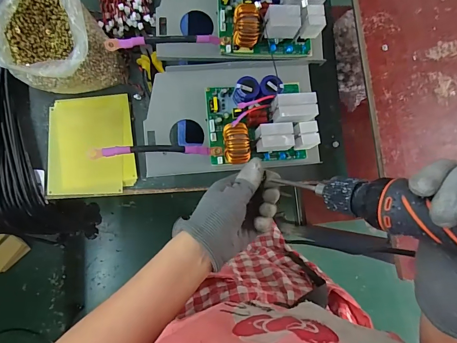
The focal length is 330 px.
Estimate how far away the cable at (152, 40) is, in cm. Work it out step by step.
Edge pixels: (104, 45), (219, 38)
Real size ≈ 17.8 cm
Apparent size = √((219 − 104)² + (45 − 38)²) = 115 px
Depth = focal length × real size ÷ apparent size = 330 × 17.8 ÷ 115 = 51.1 cm
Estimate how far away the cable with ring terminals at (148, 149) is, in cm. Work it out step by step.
Edge pixels: (91, 152), (222, 150)
Real size ≈ 19.5 cm
Apparent size = √((222 − 91)² + (152 − 150)²) = 131 px
Depth = focal length × real size ÷ apparent size = 330 × 19.5 ÷ 131 = 49.1 cm
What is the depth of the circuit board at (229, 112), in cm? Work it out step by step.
Edge pixels: (205, 90), (300, 90)
Real size ≈ 13.9 cm
Apparent size = 300 − 205 = 95 px
Depth = focal length × real size ÷ apparent size = 330 × 13.9 ÷ 95 = 48.3 cm
